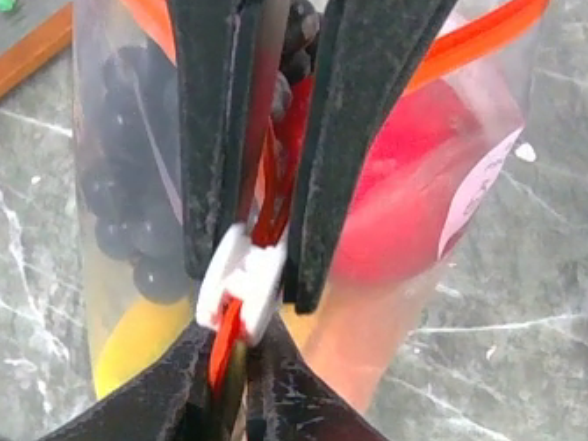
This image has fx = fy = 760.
Camera-to-point [4, 406] range?
(A) 21 cm
(B) 39 cm
B
How far back from the lens is point [557, 16]?
(A) 63 cm
(B) 41 cm
B
Estimate how far from the lens point [248, 311] is.
(A) 11 cm
(B) 7 cm
A
